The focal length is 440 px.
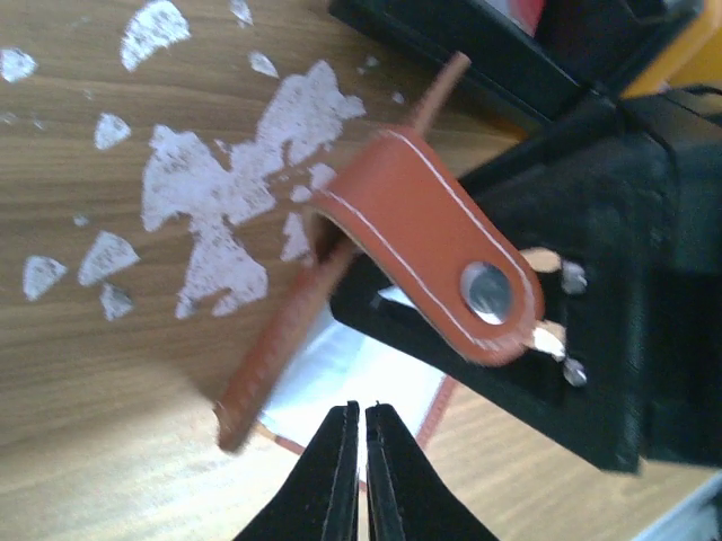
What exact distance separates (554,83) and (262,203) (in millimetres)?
124

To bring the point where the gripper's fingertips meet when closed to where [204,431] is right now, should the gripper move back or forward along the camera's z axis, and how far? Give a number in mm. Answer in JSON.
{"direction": "forward", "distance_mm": 50}

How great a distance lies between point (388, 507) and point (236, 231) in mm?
112

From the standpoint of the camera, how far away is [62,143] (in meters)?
0.127

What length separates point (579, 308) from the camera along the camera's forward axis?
0.080m

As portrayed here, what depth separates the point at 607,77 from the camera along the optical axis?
176mm

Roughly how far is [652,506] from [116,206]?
0.344 metres

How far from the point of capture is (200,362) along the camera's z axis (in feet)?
0.474

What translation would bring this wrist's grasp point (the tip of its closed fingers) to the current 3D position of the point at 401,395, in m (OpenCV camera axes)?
(0.017, 0.016, 0.089)

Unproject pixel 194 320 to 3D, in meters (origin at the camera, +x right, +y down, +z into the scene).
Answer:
(-0.054, 0.015, 0.144)

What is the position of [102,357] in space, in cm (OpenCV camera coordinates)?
(-7.6, 2.5, 13.0)

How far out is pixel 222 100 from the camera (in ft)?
0.492

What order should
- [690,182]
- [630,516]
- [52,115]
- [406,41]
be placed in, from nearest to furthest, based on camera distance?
[690,182]
[52,115]
[406,41]
[630,516]

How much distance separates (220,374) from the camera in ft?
0.484

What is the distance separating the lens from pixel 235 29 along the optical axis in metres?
0.153

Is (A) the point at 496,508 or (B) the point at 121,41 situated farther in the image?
(A) the point at 496,508

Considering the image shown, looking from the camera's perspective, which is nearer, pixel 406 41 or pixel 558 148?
pixel 558 148

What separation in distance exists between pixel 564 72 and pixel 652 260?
135mm

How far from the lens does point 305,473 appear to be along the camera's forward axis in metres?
0.065

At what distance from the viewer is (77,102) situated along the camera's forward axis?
12.9cm

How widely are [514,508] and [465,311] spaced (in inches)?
7.39

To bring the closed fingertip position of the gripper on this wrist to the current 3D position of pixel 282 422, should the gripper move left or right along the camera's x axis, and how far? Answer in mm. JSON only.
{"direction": "left", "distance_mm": 28}

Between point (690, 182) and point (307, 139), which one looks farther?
point (307, 139)

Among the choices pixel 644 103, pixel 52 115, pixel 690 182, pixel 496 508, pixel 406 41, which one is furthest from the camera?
pixel 496 508

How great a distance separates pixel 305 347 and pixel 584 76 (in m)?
0.159

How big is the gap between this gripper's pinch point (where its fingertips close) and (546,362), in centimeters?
4.5

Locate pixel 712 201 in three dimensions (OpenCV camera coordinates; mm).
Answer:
(51, -11, 63)
